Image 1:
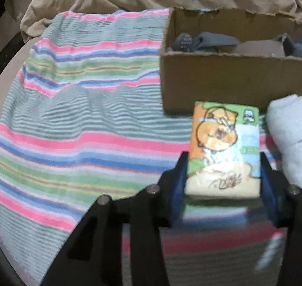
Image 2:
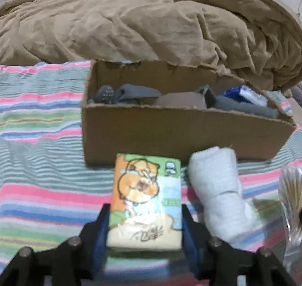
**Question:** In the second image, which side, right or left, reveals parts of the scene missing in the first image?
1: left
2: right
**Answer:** 2

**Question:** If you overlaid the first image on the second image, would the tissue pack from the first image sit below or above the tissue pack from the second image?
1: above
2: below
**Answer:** 1

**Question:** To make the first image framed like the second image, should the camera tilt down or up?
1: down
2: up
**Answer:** 2

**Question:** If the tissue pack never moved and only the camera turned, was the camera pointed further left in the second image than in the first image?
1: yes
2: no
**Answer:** 2

